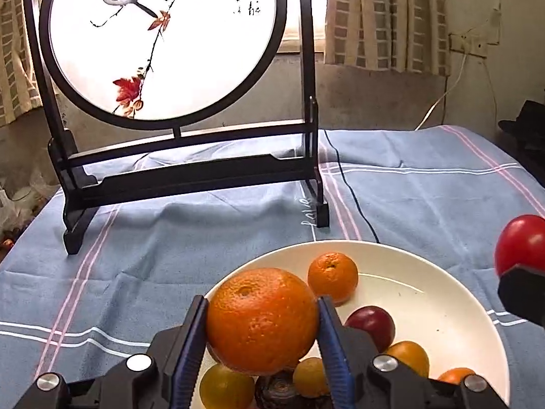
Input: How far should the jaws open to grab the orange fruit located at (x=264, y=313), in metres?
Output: 0.040m.
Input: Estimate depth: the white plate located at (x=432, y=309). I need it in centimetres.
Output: 24.5cm.
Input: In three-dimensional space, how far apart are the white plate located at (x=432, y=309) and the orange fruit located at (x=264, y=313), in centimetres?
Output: 21.5cm.
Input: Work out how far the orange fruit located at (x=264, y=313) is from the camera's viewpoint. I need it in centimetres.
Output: 10.3cm.
